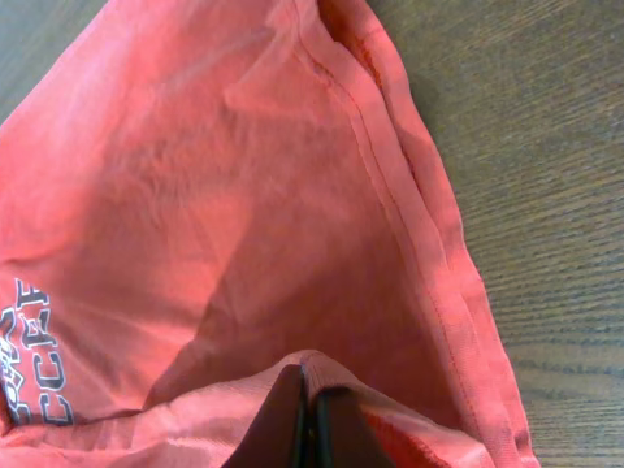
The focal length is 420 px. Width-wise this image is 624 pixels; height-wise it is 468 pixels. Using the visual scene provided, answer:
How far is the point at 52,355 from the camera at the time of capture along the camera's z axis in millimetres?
341

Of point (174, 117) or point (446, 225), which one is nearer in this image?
point (446, 225)

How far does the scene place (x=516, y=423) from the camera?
0.162 m

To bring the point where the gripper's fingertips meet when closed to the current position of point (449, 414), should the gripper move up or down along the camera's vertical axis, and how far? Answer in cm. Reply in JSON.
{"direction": "down", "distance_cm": 4.0}

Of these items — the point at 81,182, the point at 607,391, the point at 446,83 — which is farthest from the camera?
the point at 81,182

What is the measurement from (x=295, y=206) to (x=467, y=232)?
0.083 meters

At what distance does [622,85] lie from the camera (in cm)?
14.3

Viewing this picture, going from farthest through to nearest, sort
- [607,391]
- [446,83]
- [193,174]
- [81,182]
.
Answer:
1. [81,182]
2. [193,174]
3. [446,83]
4. [607,391]

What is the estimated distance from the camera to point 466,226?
0.171m

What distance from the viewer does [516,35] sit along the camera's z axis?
15.9cm

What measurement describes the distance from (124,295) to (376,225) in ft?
0.637

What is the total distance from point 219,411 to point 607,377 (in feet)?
0.605

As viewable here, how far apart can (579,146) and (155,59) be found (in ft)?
0.779

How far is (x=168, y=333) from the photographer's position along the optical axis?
267 millimetres

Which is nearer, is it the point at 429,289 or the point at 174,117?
the point at 429,289

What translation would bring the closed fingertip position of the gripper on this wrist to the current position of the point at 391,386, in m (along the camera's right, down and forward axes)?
(0.037, 0.034, 0.093)

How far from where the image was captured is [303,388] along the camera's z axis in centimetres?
8.0

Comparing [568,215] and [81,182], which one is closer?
[568,215]

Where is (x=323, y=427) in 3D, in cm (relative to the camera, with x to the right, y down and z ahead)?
(0.2, 3.0, 6.6)

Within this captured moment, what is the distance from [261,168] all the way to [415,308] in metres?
0.105

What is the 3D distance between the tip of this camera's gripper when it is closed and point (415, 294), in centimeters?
9.8

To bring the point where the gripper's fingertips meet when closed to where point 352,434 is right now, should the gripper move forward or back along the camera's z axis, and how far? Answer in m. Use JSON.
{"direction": "back", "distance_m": 0.033}

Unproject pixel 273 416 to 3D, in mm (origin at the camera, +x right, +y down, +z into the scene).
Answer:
(-6, 29, 68)

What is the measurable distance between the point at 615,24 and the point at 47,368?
0.425 m

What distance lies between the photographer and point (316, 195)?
20.6cm

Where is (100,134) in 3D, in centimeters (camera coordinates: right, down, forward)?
(-15.0, -7.1, 29.6)

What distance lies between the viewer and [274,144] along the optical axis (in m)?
0.217
